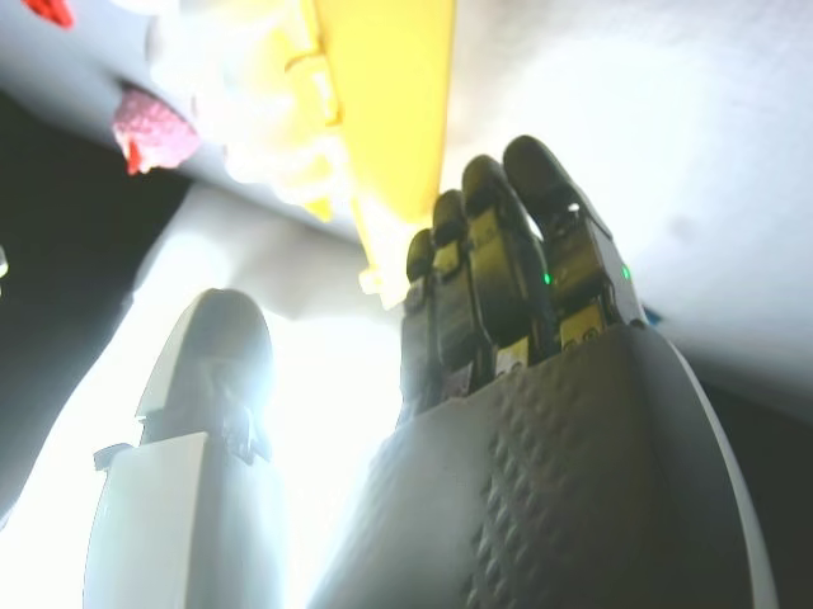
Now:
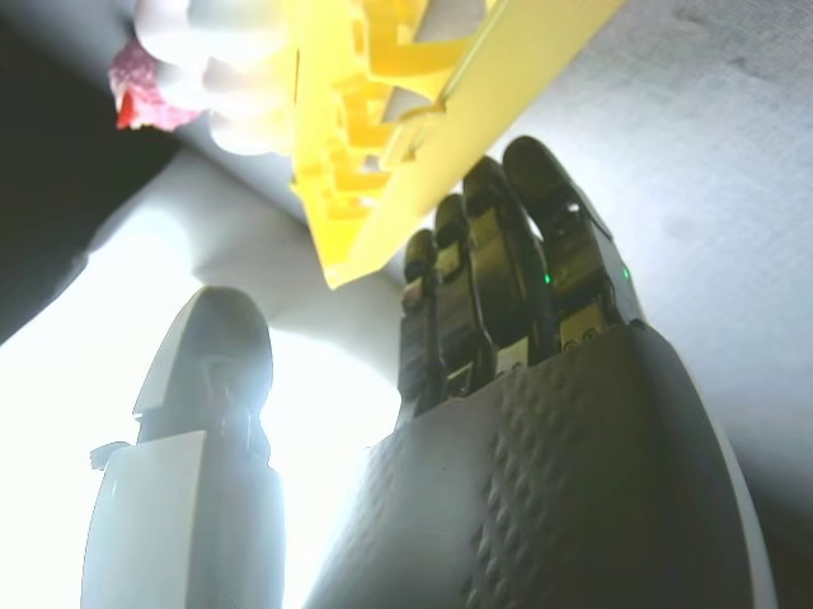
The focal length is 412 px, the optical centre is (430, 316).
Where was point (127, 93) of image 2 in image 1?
[131, 142]
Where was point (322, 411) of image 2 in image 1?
[360, 391]
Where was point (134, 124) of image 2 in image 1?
[143, 169]
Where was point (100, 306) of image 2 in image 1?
[152, 335]
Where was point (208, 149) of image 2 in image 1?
[219, 180]
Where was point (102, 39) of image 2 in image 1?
[101, 100]
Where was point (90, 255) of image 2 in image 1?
[135, 294]
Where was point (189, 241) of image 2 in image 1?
[215, 264]
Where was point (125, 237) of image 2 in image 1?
[160, 272]
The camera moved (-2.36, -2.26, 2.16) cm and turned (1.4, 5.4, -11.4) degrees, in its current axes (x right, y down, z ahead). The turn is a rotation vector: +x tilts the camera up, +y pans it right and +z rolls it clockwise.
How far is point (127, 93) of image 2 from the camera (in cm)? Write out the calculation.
In image 1: (131, 142)
Lens distortion: small
With the camera's turn undone = (131, 142) rotated by (-1.4, -5.4, 11.4) degrees = (115, 79)
Shift in y = 79 - 93 = -14 px
Pixels from centre = 79 - 316 = -237 px
Depth = (focal length * move down - pixels from centre * move ahead) / shift = (412 * (-2.26) - (-237) * 2.16) / (-14) = (-931.12 - (-511.92)) / (-14) = -419.2 / (-14) = 29.9 cm
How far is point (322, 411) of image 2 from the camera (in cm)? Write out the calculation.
In image 1: (360, 391)
Lens distortion: small
With the camera's turn undone = (360, 391) rotated by (-1.4, -5.4, 11.4) degrees = (304, 384)
Shift in y = 384 - 411 = -27 px
Pixels from centre = 384 - 316 = 68 px
Depth = (focal length * move down - pixels from centre * move ahead) / shift = (412 * (-2.26) - 68 * 2.16) / (-27) = (-931.12 - 146.88) / (-27) = -1078 / (-27) = 39.9 cm
